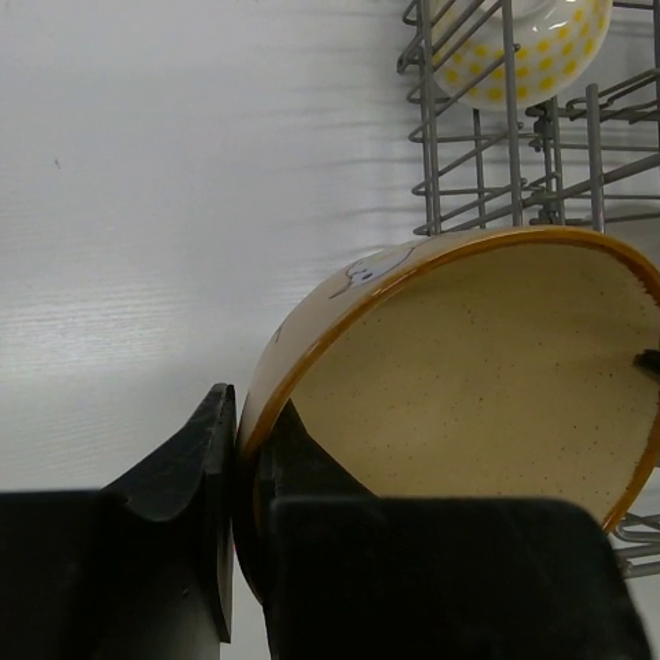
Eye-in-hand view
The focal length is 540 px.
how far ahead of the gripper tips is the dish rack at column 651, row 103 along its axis Estimated 12.4 in.
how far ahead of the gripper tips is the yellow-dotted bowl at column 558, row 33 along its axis Estimated 10.8 in.
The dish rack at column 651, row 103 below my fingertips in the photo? No.
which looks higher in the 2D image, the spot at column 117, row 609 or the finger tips In the 2D image, the finger tips appear higher than the spot at column 117, row 609.
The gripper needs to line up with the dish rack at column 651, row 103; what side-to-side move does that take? Estimate: 11.6 in to the right.
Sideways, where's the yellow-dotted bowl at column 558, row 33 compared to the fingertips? About 7.2 in to the right, I think.
